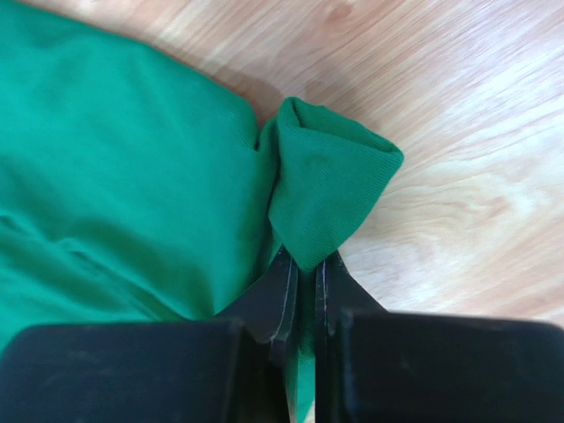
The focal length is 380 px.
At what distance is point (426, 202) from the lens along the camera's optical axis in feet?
0.473

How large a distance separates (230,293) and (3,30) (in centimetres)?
14.5

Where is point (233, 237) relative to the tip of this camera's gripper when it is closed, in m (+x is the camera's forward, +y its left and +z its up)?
(0.013, 0.030, 0.006)

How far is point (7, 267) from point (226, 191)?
14.1cm

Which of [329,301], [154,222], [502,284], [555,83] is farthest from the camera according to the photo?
[154,222]

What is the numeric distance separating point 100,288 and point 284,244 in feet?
0.420

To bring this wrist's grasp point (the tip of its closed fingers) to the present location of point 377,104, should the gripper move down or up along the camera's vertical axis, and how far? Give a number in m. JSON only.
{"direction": "up", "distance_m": 0.055}

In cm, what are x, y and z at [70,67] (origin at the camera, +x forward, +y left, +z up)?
(16.0, 8.6, 5.9)

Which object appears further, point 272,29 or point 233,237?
point 233,237

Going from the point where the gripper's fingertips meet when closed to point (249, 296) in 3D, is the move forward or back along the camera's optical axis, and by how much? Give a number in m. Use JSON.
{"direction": "back", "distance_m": 0.057}

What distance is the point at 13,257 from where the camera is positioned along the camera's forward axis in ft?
0.691

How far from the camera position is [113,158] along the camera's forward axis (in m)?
0.173

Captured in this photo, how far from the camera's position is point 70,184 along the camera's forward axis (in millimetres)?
187

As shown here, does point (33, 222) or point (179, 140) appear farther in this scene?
point (33, 222)

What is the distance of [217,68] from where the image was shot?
0.147 m

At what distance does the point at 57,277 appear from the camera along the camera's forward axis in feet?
0.684

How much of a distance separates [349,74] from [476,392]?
123mm

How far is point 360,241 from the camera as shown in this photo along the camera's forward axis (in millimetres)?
158

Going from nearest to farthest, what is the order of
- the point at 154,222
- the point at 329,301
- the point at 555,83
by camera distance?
the point at 329,301
the point at 555,83
the point at 154,222

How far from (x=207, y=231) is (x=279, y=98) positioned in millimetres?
68

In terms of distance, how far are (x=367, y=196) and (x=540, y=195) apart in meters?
0.065

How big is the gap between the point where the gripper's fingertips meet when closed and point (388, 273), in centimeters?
4.0

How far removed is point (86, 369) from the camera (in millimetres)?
33

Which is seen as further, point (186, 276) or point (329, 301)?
point (186, 276)

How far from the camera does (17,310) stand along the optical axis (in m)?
0.230

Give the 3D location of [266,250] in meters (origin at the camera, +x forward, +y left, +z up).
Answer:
(0.166, 0.006, -0.017)

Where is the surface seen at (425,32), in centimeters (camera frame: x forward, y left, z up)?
(12.2, -4.8, 5.9)
